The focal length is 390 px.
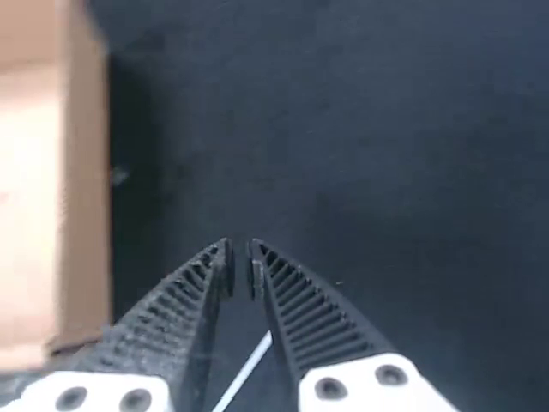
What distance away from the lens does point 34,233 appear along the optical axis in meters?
0.19

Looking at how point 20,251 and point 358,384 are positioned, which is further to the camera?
point 20,251

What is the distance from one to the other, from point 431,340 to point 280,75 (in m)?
0.15

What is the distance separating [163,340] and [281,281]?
3.9cm

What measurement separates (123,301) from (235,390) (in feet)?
0.21

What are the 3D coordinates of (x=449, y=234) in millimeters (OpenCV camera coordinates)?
(86, 15, 185)

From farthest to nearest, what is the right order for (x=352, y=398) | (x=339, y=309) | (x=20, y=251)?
(x=20, y=251), (x=339, y=309), (x=352, y=398)

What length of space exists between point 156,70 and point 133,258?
0.329 ft

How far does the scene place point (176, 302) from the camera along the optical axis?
10.3 centimetres

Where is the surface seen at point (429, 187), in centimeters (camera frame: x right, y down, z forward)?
(7.9, -0.7, 19.0)

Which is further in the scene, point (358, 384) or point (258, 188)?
point (258, 188)

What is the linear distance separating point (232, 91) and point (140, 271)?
0.10 m

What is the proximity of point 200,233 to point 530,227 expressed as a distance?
0.16 meters

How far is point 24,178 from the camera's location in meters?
0.20

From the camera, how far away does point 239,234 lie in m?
0.19

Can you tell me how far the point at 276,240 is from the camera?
186 millimetres

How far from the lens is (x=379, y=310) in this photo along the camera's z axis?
0.18 m

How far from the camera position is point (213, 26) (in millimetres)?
215

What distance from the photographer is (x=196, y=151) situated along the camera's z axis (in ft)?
0.65

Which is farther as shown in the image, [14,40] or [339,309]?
[14,40]

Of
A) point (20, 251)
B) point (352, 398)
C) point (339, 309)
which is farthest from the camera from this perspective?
point (20, 251)

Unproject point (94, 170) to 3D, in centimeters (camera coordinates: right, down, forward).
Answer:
(-7.9, -1.5, 17.8)

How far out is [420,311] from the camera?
0.582 ft
